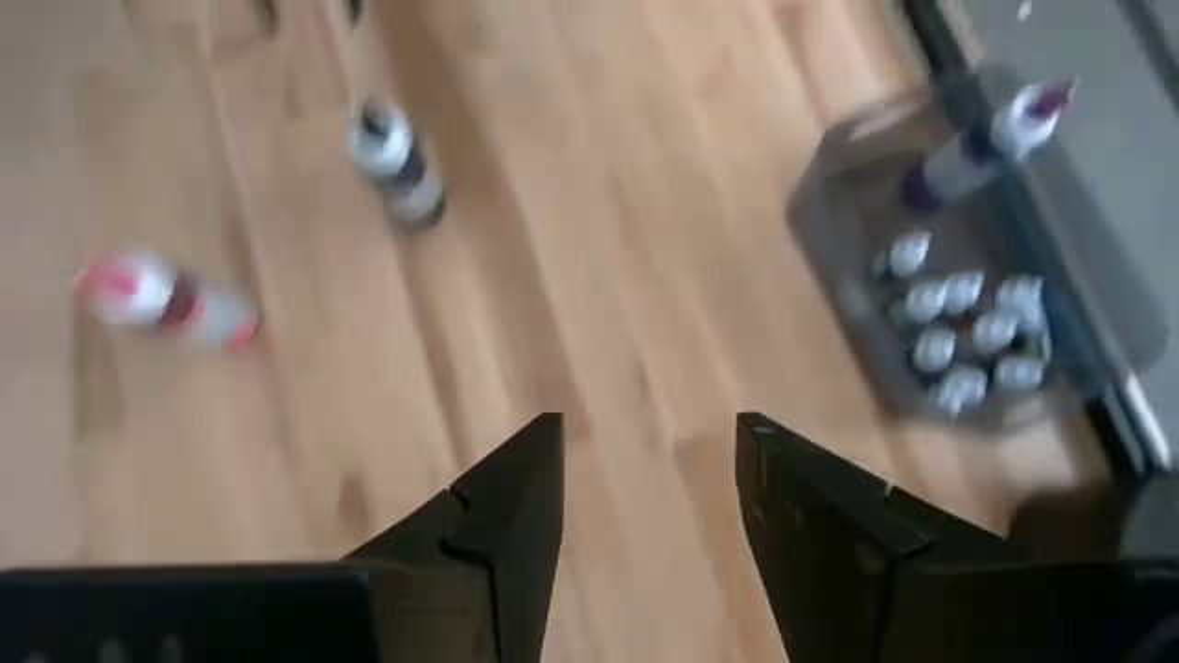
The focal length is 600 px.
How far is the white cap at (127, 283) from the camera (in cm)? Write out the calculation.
Physical size ≈ 3.3 cm
Edges: (127, 255), (127, 323)
Size in the image = 323 − 255 = 68 px
Distance = focal length × physical size / size in the image = 600 × 3.3 / 68 = 29.1 cm
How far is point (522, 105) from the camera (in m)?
0.415
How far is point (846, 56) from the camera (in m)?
0.435
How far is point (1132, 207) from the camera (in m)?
0.429
